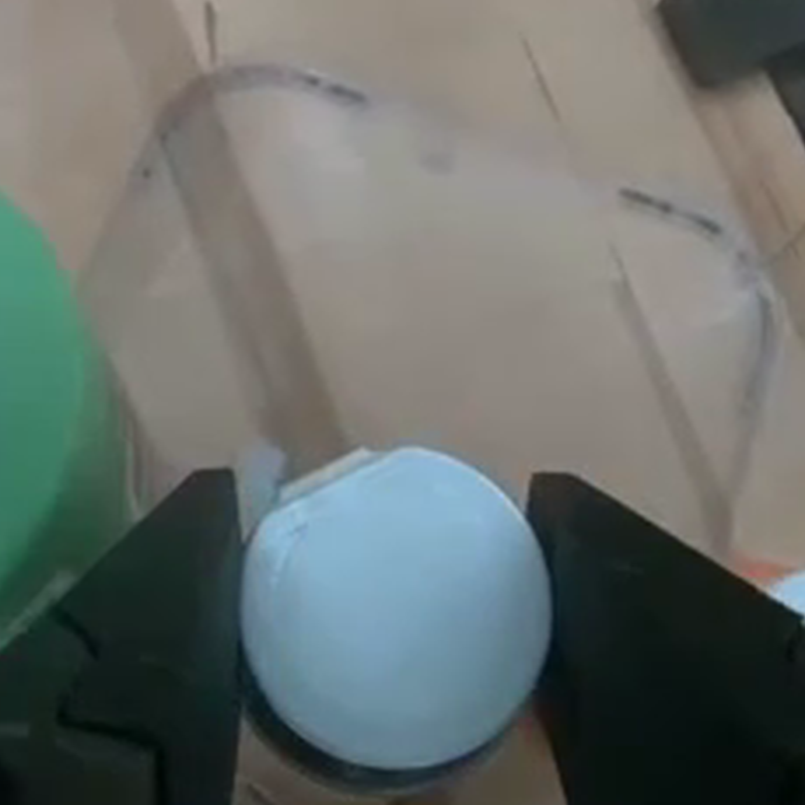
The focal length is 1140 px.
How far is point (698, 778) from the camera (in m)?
0.070
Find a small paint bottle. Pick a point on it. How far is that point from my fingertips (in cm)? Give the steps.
Where the fingertips would meet: pixel (420, 521), depth ≈ 11.0 cm
Small paint bottle: pixel (393, 610), depth ≈ 9.1 cm
Ahead = object depth - fingertip depth = 9.1 - 11.0 = -1.9 cm
Right of the fingertips ≈ -0.4 cm
Down from the fingertips ≈ 0.4 cm
Total distance = sqrt(ahead^2 + right^2 + down^2) = sqrt((-1.9)^2 + (-0.4)^2 + 0.4^2) = 2.0 cm
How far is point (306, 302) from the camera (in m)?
0.246
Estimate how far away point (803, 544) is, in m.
0.235
